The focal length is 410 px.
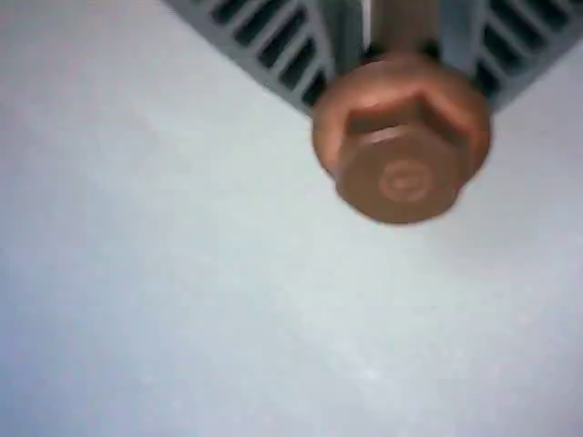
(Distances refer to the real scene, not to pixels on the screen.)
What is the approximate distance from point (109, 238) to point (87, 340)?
5.2 cm

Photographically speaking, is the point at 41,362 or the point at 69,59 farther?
the point at 41,362

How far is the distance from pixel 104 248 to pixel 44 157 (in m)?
0.038

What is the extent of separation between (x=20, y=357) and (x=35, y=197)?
79 mm

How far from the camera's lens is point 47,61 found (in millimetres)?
126

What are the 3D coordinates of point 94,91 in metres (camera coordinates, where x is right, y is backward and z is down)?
(-0.058, -0.129, -0.038)

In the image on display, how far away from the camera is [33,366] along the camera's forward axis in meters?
0.180

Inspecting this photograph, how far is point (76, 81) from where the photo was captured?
0.420 ft

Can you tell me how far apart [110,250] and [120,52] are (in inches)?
2.78

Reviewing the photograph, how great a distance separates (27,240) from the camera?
154 millimetres

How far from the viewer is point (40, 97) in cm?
13.1

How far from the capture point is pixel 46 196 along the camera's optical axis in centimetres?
14.6

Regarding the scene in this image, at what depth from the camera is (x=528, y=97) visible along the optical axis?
12.8 centimetres

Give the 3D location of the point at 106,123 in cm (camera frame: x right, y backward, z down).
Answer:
(-5.6, -13.4, -2.9)

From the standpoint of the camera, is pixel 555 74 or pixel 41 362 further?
pixel 41 362

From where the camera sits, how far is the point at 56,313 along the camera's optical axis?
0.550 feet
